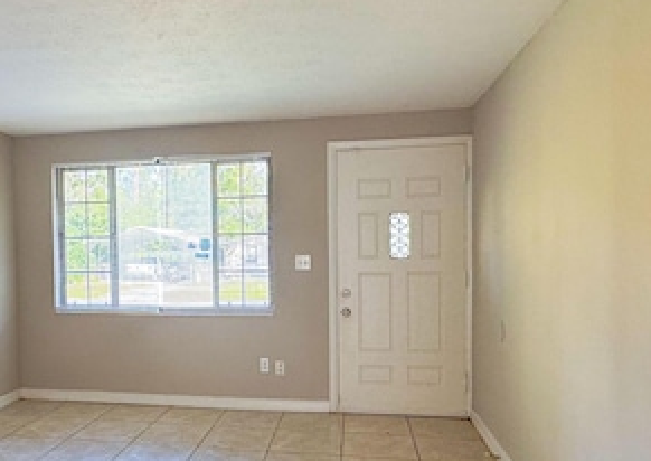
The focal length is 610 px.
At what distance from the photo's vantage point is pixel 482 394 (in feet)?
14.5

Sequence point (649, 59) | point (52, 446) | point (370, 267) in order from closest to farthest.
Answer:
point (649, 59), point (52, 446), point (370, 267)

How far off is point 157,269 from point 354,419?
2.01 m

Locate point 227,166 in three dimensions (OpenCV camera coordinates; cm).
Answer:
(-83, -49, 498)

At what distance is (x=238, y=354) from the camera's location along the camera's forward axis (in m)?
4.87

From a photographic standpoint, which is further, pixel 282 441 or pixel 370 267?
pixel 370 267

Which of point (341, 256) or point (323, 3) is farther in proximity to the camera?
point (341, 256)

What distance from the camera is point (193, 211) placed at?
498cm

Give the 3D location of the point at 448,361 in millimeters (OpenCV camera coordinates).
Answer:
(886, 1026, 4818)

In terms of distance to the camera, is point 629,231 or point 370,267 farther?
point 370,267

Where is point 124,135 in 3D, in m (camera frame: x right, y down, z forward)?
(-1.70, -0.77, 4.98)

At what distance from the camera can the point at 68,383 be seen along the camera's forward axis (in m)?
4.93

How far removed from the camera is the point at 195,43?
309cm

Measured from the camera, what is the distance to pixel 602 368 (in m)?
2.33

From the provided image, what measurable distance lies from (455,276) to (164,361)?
2397 millimetres

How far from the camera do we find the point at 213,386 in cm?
486

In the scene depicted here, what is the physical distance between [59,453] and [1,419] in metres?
1.06

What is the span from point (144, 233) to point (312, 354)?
1.73 m

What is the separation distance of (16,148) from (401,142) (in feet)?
10.5

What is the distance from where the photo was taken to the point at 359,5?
2787mm

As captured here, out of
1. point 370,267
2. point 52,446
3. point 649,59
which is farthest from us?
point 370,267

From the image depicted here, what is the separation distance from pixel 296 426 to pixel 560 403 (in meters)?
2.16

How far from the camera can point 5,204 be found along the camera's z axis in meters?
4.88
